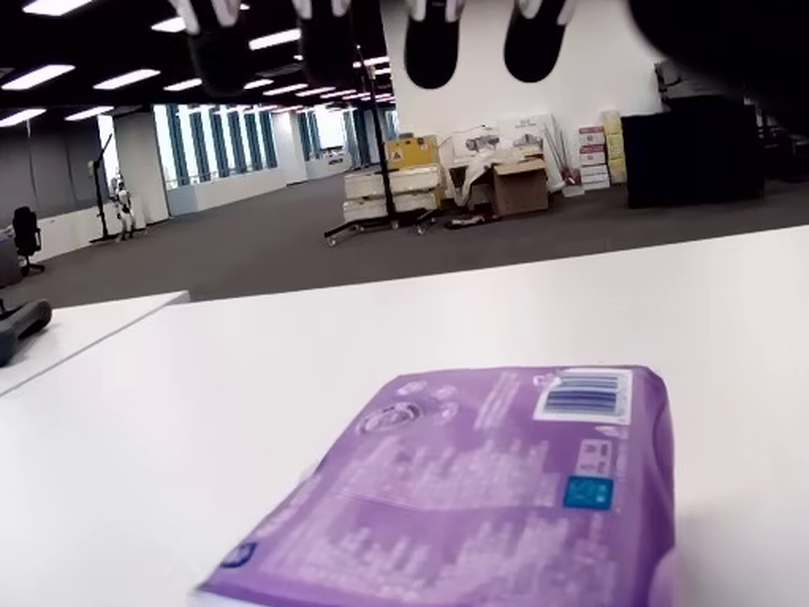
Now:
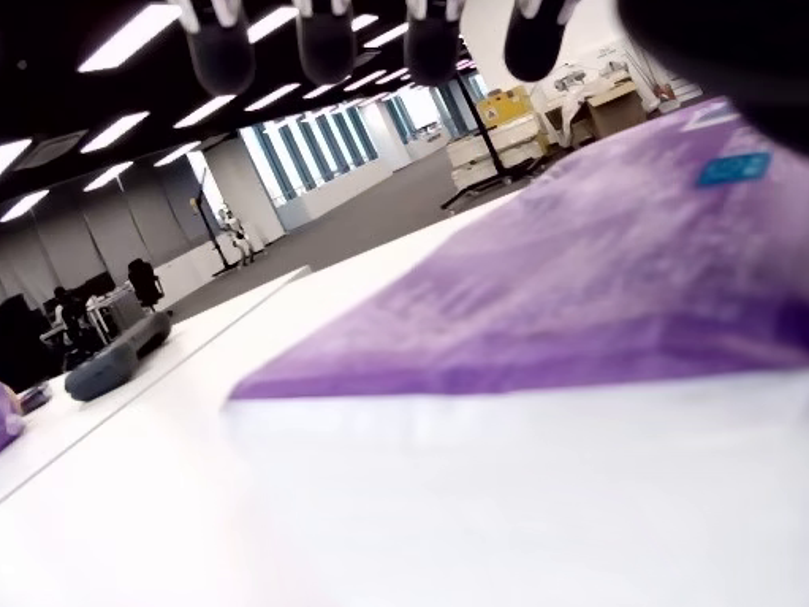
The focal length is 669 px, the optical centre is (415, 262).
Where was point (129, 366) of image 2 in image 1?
[9, 351]
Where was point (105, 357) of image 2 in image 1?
out of view
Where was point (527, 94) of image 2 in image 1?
[437, 145]
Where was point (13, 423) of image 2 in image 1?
out of view
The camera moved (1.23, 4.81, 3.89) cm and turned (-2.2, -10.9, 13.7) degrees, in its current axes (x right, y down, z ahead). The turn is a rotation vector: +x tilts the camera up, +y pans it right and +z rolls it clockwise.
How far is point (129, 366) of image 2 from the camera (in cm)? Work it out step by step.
Same point in image 1: (9, 351)
Lens distortion: too large to triangulate
Depth ≈ 61.4 cm
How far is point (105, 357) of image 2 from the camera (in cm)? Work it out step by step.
Same point in image 1: out of view, so can't triangulate
Depth ≈ 59.9 cm
